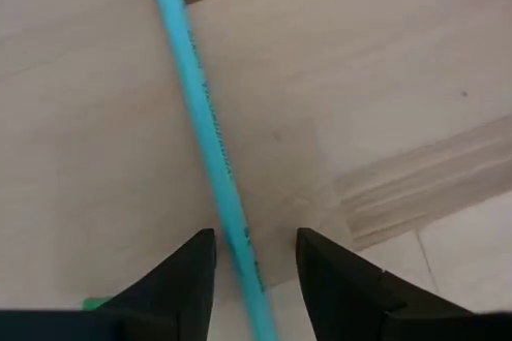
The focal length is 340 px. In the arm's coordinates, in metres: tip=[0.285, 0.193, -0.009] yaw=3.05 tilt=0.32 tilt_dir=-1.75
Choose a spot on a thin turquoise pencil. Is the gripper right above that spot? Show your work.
Thin turquoise pencil: pixel (218, 151)
Going straight down, the gripper lands at: (253, 239)
Error right in the image ≈ -0.011 m
Error up in the image ≈ 0.029 m
Image right, in the arm's axes = (cos(yaw), sin(yaw)) = (cos(3.05), sin(3.05)) = (-0.996, 0.091)
Image up, in the arm's axes = (-sin(yaw), cos(yaw)) = (-0.091, -0.996)
Move = error right × image right + error up × image up = -0.011 × (-0.996, 0.091) + 0.029 × (-0.091, -0.996) = (0.008, -0.030) m
Goal = tip + move = (0.285, 0.193) + (0.008, -0.030) = (0.293, 0.163) m
Distance to move = √(0.008² + (-0.030)²) = 0.031 m
Lined up (within 0.02 m)? 0.031 ≥ 0.02, so no
